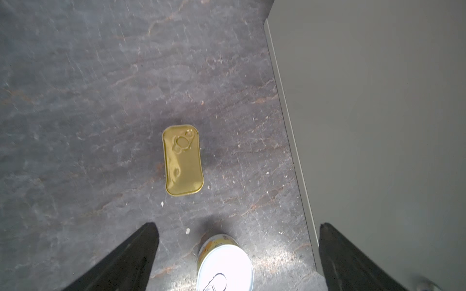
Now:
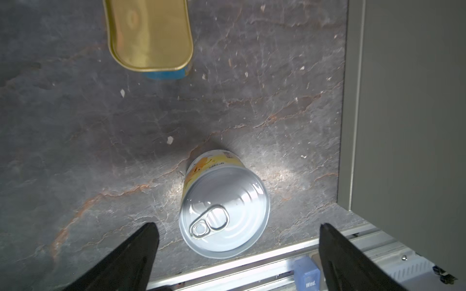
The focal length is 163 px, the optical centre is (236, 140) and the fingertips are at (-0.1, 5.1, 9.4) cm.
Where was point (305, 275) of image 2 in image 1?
out of view
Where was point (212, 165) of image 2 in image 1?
[215, 246]
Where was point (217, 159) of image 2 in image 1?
[218, 241]
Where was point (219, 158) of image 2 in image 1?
[219, 240]
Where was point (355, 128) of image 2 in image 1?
[310, 207]
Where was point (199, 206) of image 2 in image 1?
[208, 276]
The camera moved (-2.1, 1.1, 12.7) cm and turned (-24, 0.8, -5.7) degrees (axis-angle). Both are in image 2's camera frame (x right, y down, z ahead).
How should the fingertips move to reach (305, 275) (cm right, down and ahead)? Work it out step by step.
Same point in image 1: out of view, so can't triangulate
Depth by eye ≈ 21.8 cm
Right of the camera ≈ 9.3 cm
Down from the camera ≈ 16.9 cm
Offset = (right, down, depth) - fingertips = (9.3, 16.9, 21.8) - (-0.1, 5.1, 9.4) = (9.4, 11.8, 12.4) cm
Between the fingers? no
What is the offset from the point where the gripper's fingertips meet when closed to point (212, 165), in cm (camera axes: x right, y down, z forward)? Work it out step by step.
Same point in image 1: (215, 246)
Lens distortion: small
With the camera's turn undone = (215, 246) rotated by (24, -0.8, 5.7) degrees = (210, 164)
Parallax in x = 210 - 212 = -2 px, too small to triangulate
Depth by eye ≈ 13.8 cm
Right of the camera = (x - centre x) × depth / focal length = (212 - 236) × 13.8 / 163 = -2.0 cm
Down from the camera = (y - centre y) × depth / focal length = (165 - 140) × 13.8 / 163 = 2.1 cm
Offset = (right, down, depth) - fingertips = (-2.0, 2.1, 13.8) - (-0.1, 5.1, 9.4) = (-1.9, -3.0, 4.4) cm
Between the fingers? no
